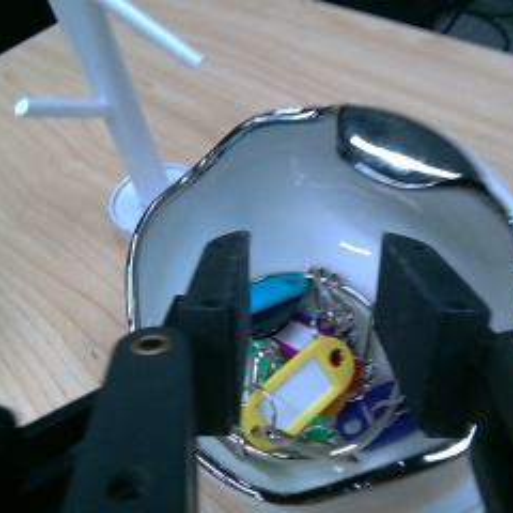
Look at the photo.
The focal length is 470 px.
How wide is the yellow tag, so I know how far to open the claw (cm)? Answer: It measures about 1.9 centimetres.
Could you estimate how far the yellow tag is from the camera (cm)? Answer: 16.3 centimetres or so.
How long is the yellow tag (cm)? Answer: Looks like 4.8 centimetres.
